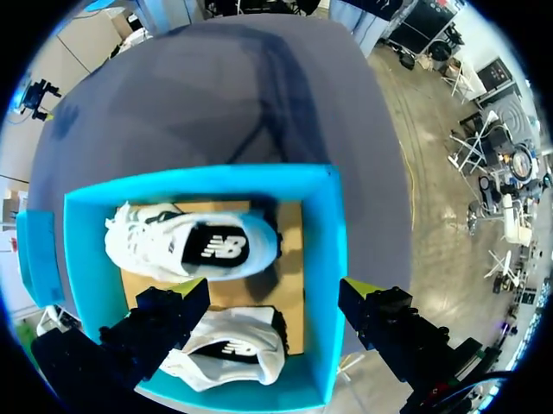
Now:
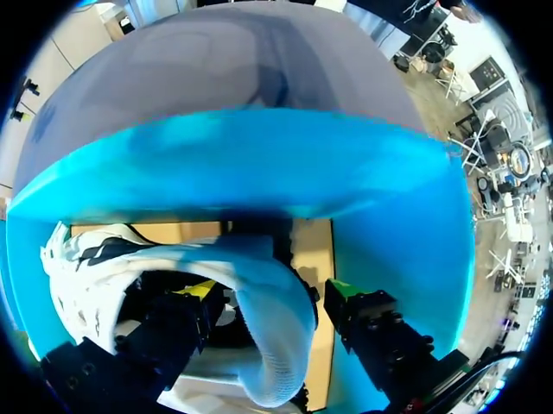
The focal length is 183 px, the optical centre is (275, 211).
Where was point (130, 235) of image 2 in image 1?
[175, 209]
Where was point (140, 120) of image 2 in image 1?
[174, 132]
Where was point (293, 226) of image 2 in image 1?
[277, 205]
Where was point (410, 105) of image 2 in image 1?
[384, 115]
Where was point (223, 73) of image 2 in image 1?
[234, 98]
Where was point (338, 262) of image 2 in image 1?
[304, 228]
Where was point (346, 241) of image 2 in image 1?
[307, 215]
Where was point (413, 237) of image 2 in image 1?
[324, 208]
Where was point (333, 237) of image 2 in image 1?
[303, 213]
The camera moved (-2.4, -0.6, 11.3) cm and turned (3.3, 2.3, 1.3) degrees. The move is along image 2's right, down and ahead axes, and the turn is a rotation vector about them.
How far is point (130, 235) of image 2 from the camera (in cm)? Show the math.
Same point in image 1: (175, 209)
Lens distortion: too large to triangulate
Estimated depth ≈ 14.0 cm
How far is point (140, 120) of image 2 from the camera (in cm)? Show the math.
Same point in image 1: (174, 132)
Lens distortion: too large to triangulate
Estimated depth ≈ 17.4 cm
